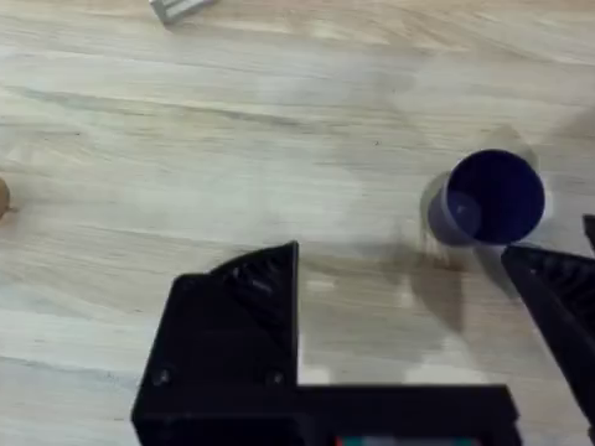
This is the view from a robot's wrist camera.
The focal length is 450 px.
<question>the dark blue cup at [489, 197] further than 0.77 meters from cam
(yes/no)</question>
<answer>No.</answer>
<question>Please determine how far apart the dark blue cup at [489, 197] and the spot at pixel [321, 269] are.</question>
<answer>My estimate is 0.171 meters.</answer>
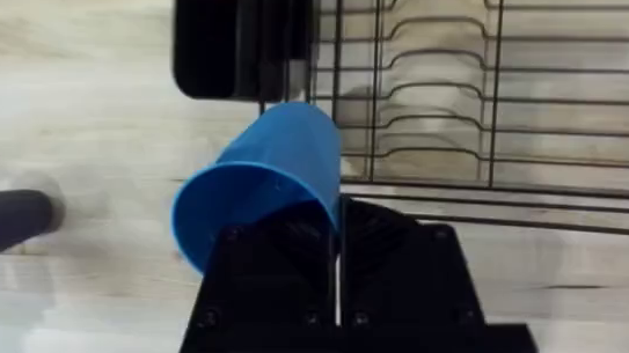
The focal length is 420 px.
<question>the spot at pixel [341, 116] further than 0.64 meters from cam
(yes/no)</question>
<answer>No.</answer>
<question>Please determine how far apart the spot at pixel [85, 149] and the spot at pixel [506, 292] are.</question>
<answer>My estimate is 0.474 meters.</answer>
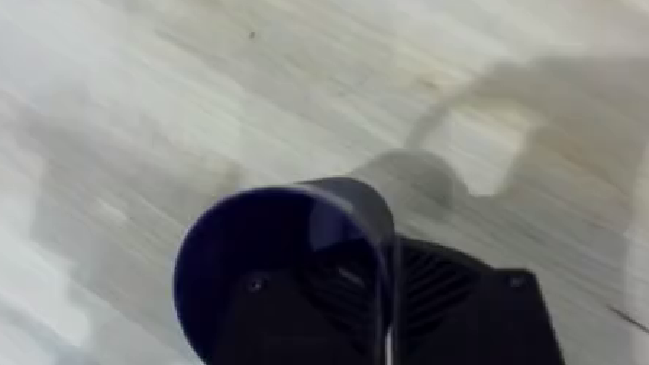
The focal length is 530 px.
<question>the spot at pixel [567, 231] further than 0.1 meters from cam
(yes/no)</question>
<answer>Yes.</answer>
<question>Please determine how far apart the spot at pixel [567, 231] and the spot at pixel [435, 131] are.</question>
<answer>My estimate is 0.092 meters.</answer>
